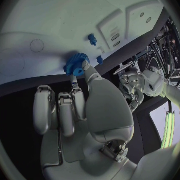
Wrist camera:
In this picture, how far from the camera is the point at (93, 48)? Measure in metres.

0.140 m or so.

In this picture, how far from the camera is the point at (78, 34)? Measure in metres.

0.082 m or so.

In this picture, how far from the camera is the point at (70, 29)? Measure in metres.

0.065 m or so.

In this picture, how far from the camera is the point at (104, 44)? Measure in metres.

0.144 m or so.

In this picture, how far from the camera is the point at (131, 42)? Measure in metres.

0.187 m or so.

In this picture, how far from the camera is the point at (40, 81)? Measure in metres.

0.155 m or so.

